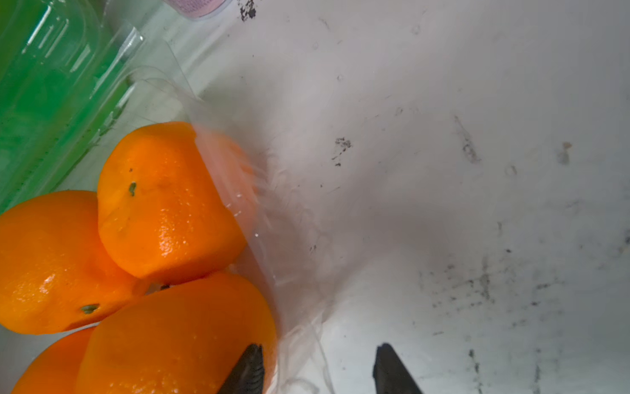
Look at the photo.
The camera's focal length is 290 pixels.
<question>How far from the camera would you say the point at column 428, row 181 is?</question>
<answer>Looks like 126 millimetres.</answer>
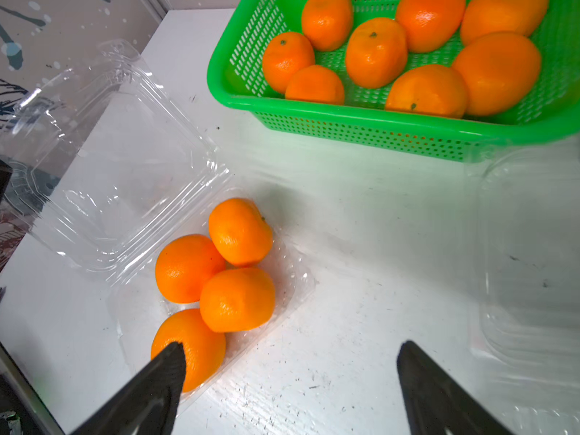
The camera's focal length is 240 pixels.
<question>How far from the camera would you say the open container at column 295, row 281 is?</question>
<answer>Looks like 288 millimetres.</answer>
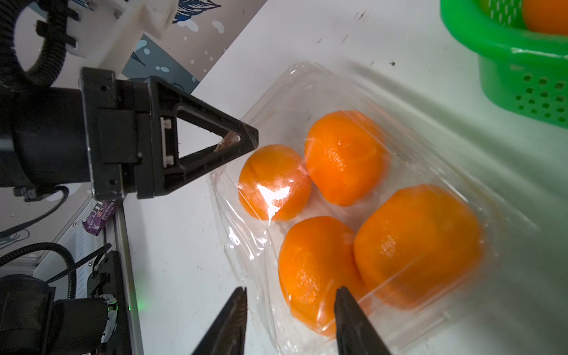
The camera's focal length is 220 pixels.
<question>How far from the camera would you say the point at column 513, row 76 is?</question>
<answer>Looks like 136 millimetres.</answer>
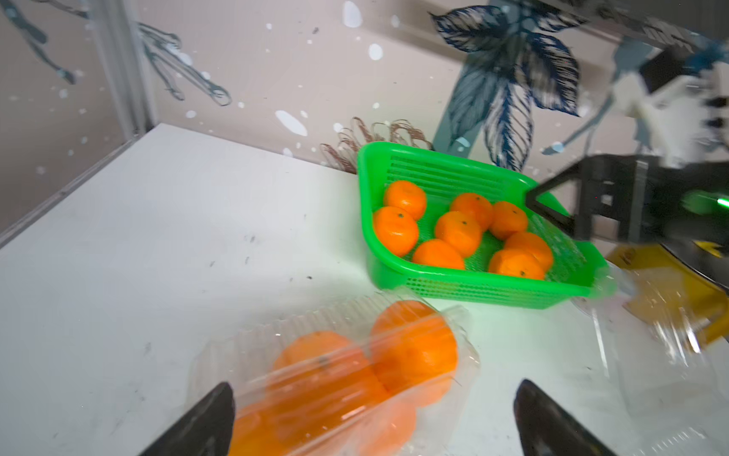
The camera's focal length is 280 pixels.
<question>How far from the camera would you say the point at column 672, row 346 is?</question>
<answer>Looks like 473 millimetres.</answer>
